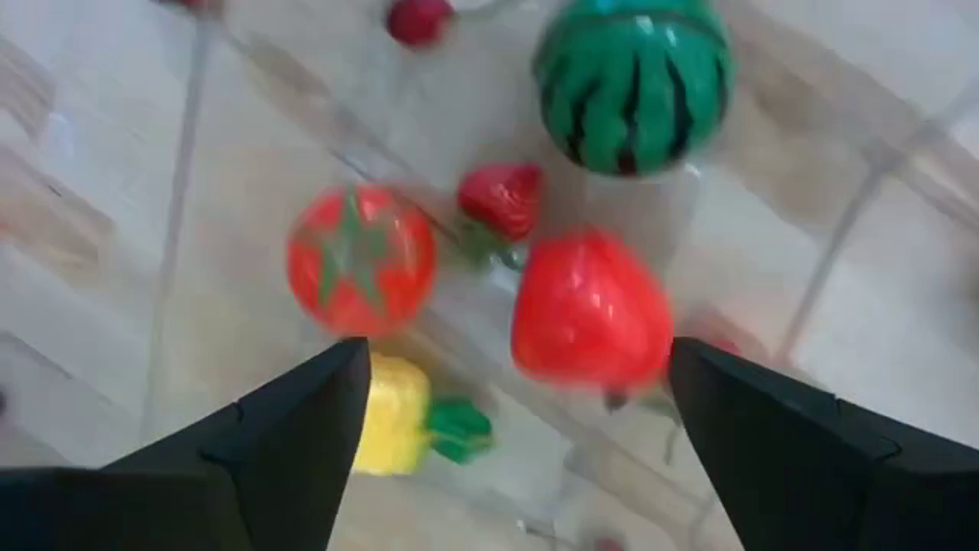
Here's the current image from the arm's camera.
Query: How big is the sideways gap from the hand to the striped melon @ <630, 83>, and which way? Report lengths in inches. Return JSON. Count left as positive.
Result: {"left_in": -1.2}
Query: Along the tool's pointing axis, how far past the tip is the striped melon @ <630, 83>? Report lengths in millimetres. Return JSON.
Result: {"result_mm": 53}
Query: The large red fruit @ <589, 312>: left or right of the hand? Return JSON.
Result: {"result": "right"}
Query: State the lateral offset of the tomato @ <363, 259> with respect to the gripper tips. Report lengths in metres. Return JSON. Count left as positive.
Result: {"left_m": 0.053}
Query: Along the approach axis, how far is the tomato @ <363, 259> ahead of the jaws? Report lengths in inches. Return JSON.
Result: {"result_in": 2.6}
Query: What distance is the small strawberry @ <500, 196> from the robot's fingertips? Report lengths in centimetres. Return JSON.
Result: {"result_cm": 9.3}
